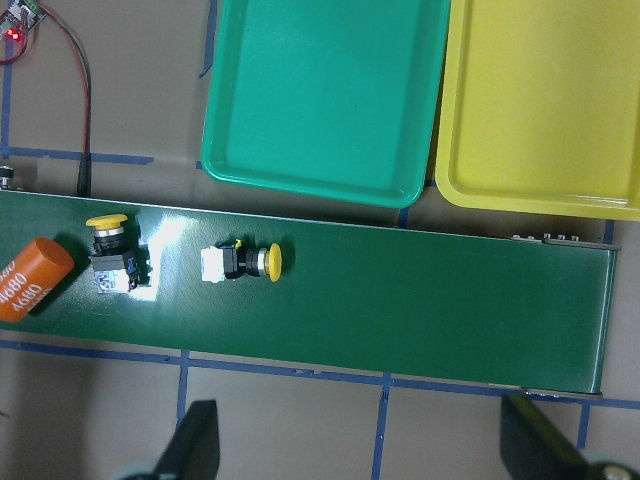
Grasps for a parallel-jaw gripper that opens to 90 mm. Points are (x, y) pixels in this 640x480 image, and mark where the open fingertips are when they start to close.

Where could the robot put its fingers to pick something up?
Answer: [[237, 293], [243, 230]]

